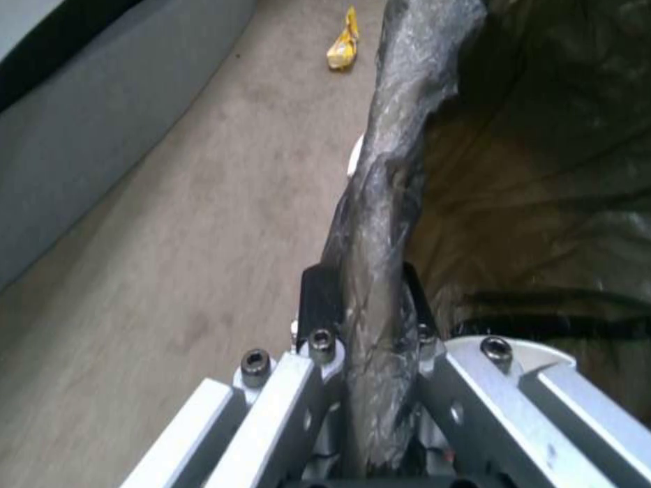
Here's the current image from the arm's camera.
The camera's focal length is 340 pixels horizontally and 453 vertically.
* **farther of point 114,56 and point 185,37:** point 185,37
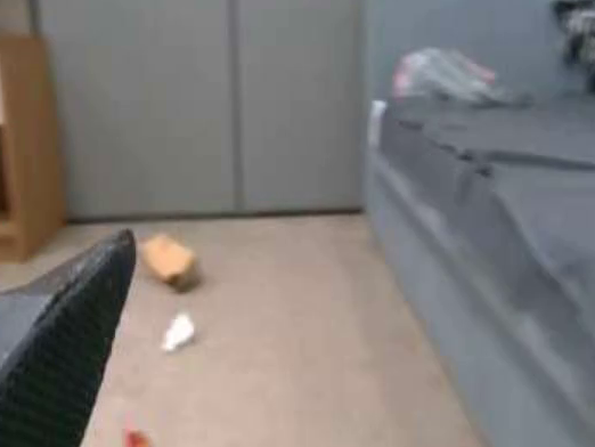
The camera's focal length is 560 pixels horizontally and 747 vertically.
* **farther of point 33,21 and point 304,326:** point 33,21
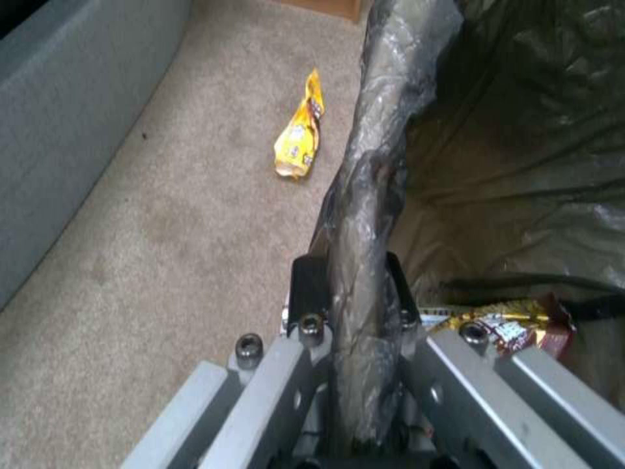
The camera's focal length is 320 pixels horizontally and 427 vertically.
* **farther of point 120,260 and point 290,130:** point 290,130
